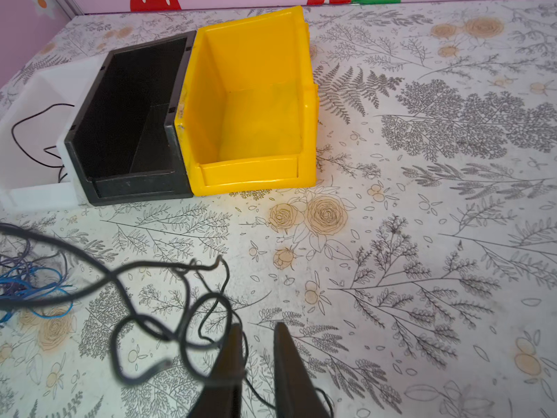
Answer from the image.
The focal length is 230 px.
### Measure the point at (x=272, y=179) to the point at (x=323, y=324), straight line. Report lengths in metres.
0.120 metres

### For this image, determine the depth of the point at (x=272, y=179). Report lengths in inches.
8.5 inches

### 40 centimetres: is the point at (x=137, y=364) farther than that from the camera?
No

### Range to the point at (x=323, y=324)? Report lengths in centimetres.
19.1 centimetres

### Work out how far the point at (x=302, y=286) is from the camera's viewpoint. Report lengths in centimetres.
20.5 centimetres

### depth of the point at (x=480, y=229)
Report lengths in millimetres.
207 millimetres

